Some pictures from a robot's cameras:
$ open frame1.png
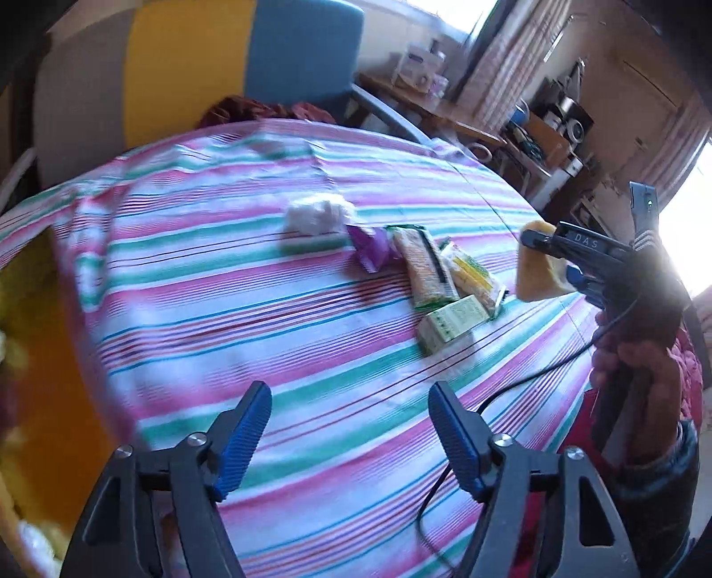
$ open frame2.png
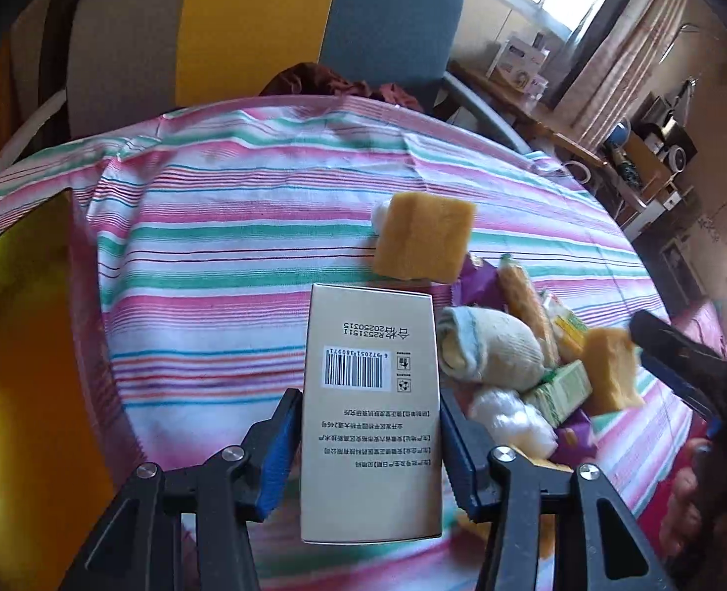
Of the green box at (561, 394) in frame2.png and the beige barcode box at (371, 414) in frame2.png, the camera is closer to the beige barcode box.
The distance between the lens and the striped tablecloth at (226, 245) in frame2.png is 20.9cm.
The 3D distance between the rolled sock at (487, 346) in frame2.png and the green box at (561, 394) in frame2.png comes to 8.1cm.
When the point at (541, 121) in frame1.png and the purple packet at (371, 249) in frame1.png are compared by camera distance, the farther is the point at (541, 121) in frame1.png.
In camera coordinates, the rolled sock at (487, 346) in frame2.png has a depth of 17.8cm.
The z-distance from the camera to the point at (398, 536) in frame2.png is 7.9cm.
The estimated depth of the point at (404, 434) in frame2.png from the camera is 10.0cm.
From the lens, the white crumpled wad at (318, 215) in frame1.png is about 26.1cm away.
